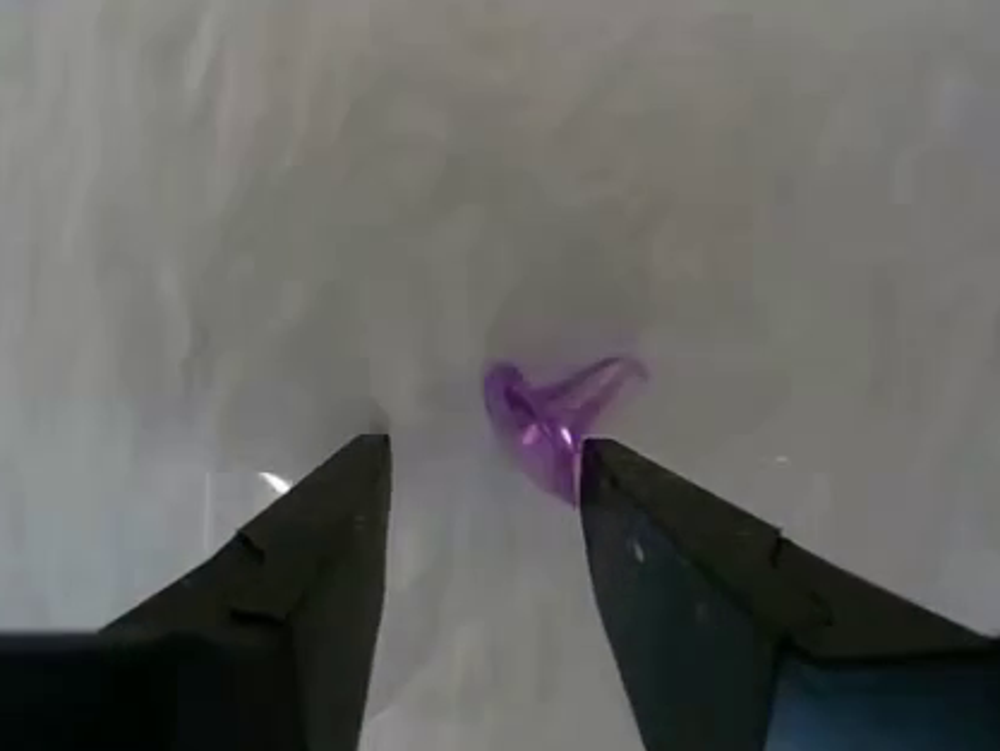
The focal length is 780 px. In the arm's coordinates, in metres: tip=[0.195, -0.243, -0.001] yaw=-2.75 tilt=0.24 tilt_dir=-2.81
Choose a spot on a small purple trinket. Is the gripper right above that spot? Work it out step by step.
Small purple trinket: at (559, 406)
Where the gripper would land: (477, 458)
Gap right in the picture ≈ 0.013 m
Gap up in the picture ≈ 0.007 m
Picture right, in the arm's axes = (cos(yaw), sin(yaw)) = (cos(-2.75), sin(-2.75)) = (-0.924, -0.382)
Picture up, in the arm's axes = (-sin(yaw), cos(yaw)) = (0.382, -0.924)
Move = gap right × picture right + gap up × picture up = 0.013 × (-0.924, -0.382) + 0.007 × (0.382, -0.924) = (-0.009, -0.011) m
Target = tip + move = (0.195, -0.243) + (-0.009, -0.011) = (0.186, -0.254) m
Length of the move = √((-0.009)² + (-0.011)²) = 0.014 m
Lined up (within 0.02 m)? 0.014 < 0.02, so yes
